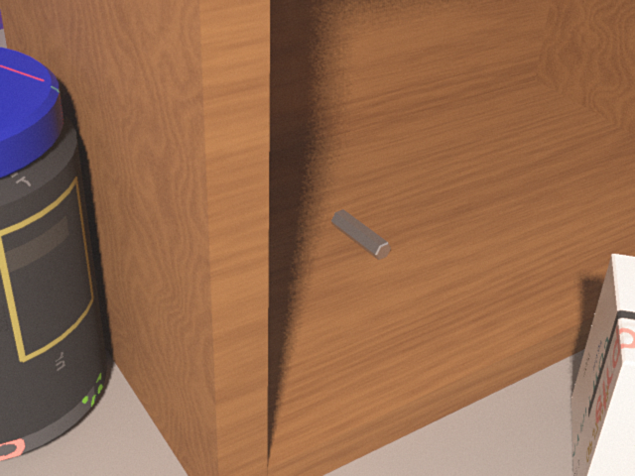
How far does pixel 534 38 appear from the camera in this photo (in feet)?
1.741

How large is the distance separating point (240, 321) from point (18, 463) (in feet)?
0.391

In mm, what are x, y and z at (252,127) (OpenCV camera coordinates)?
(-16, -27, 219)

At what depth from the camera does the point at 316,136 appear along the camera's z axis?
18.73 inches

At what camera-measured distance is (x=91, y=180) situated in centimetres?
31.0

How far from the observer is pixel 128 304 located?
1.035 ft

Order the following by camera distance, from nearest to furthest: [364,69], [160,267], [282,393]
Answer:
[160,267]
[282,393]
[364,69]

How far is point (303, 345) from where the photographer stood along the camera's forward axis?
13.58 inches

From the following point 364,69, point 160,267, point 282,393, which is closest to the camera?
point 160,267

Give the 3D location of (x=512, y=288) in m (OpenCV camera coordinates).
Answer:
(0.083, 0.021, 0.379)

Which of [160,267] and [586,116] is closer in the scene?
[160,267]

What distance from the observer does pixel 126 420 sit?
33.3cm

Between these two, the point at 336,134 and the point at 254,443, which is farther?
the point at 336,134

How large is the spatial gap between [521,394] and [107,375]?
16.3 cm

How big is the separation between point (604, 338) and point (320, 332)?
0.108 meters

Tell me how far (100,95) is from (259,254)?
0.249 ft

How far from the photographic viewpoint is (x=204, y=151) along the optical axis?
215 mm

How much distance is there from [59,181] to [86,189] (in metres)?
0.043

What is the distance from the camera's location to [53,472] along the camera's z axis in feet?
1.025

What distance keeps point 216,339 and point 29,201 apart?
71 millimetres

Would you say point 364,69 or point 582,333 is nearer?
point 582,333

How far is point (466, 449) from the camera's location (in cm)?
32.8

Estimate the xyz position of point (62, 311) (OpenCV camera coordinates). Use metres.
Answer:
(-0.084, 0.024, 0.296)
